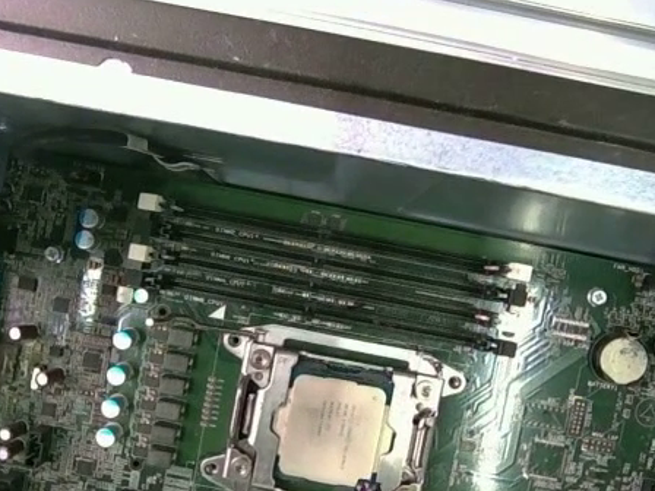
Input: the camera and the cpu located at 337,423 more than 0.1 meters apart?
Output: Yes
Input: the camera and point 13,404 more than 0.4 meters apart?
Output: No
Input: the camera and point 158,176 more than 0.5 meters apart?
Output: No
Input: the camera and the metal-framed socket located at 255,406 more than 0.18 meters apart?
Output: Yes
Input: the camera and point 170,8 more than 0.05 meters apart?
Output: Yes
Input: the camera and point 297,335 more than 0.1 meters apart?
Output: Yes
